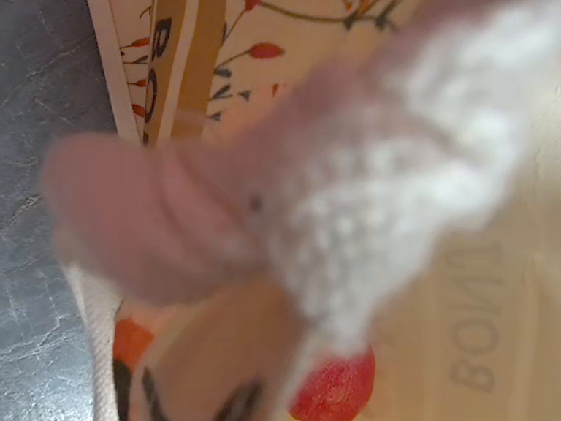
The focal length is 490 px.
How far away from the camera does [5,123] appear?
0.804 ft

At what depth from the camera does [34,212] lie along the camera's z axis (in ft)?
0.840

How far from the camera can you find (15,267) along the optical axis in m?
0.253

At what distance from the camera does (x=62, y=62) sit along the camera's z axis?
25.6 centimetres

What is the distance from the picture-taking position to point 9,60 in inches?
9.58

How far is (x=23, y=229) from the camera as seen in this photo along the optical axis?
0.254 metres
